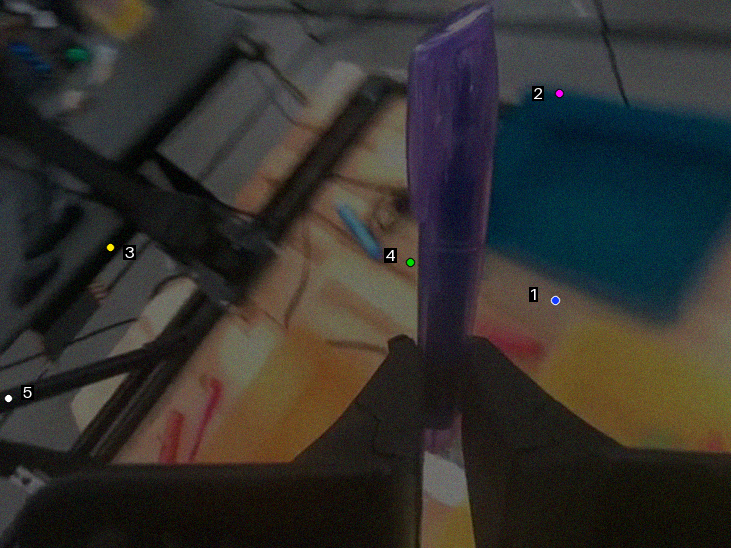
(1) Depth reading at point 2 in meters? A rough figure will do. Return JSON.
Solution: {"answer_m": 0.53}
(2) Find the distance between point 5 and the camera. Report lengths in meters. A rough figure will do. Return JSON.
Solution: {"answer_m": 0.61}
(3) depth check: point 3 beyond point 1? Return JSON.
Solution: {"answer": true}
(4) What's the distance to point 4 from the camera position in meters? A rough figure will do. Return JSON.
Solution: {"answer_m": 0.61}
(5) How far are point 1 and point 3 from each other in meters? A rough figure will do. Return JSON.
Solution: {"answer_m": 0.83}
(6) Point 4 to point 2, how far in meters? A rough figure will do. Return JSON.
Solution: {"answer_m": 0.25}
